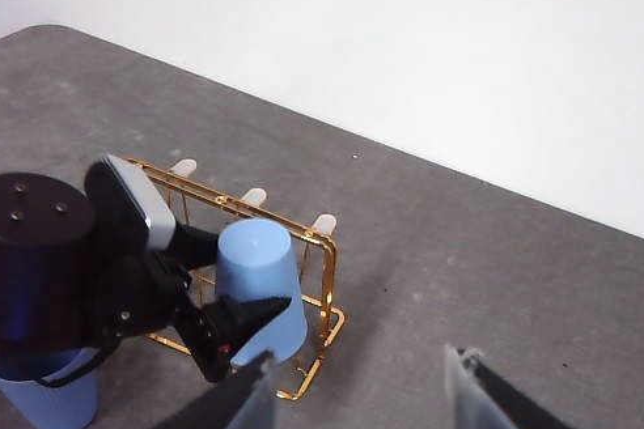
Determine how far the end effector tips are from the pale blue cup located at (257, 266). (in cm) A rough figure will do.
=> approximately 26 centimetres
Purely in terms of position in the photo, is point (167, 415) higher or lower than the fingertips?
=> lower
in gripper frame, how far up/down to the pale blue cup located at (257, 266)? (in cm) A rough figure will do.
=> down: 8 centimetres
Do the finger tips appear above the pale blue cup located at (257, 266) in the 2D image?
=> no
